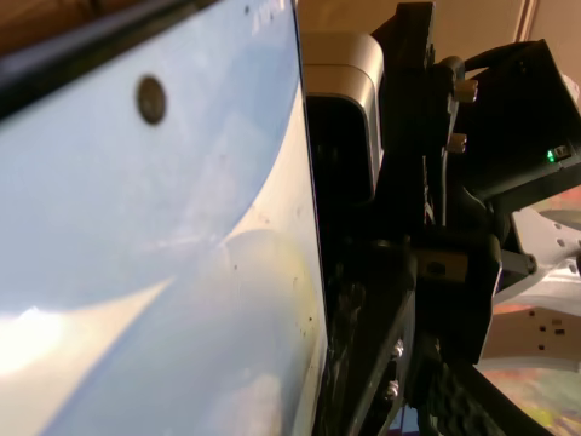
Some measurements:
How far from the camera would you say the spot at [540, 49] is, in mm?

163 mm

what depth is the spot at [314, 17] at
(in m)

0.748 m

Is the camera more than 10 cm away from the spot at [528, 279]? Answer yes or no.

yes

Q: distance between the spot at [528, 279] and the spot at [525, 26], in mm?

682 mm

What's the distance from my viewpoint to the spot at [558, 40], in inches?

28.3 in

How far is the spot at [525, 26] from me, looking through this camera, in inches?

28.0 in

